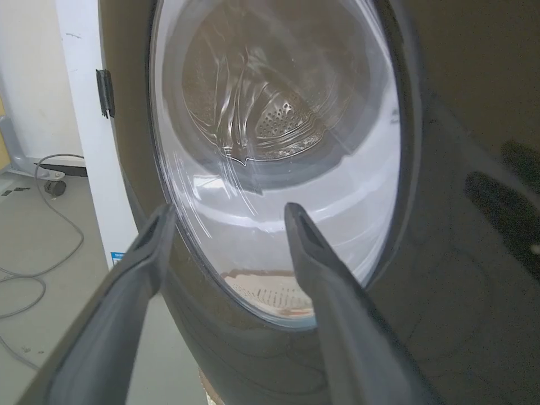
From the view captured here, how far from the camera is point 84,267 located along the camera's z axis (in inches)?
26.23

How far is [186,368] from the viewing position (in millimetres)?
522

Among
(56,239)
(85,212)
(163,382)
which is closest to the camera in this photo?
(163,382)

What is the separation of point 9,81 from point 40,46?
172mm

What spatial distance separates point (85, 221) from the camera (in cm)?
79.9

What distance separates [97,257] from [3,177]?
0.55 meters

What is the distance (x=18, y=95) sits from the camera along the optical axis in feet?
2.62

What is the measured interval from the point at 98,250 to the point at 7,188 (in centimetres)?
51.9

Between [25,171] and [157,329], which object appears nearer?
[157,329]

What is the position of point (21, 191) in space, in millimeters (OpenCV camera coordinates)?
(-893, -38, 876)

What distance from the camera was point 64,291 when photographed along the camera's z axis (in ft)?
1.98

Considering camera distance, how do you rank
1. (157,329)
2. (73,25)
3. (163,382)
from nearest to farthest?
(73,25)
(163,382)
(157,329)

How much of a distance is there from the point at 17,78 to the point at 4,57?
0.07m

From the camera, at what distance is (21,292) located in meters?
0.58

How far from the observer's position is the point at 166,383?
1.615ft

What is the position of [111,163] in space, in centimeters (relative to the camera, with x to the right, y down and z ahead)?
(-26.6, -6.5, 43.2)

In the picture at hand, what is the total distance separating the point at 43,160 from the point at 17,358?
73.5 cm

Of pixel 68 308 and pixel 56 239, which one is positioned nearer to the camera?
pixel 68 308

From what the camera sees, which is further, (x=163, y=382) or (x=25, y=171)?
(x=25, y=171)

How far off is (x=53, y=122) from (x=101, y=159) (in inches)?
27.00

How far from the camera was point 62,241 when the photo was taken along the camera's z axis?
0.72m

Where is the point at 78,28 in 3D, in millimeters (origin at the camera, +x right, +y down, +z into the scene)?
(-250, -228, 320)

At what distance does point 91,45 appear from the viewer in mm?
330
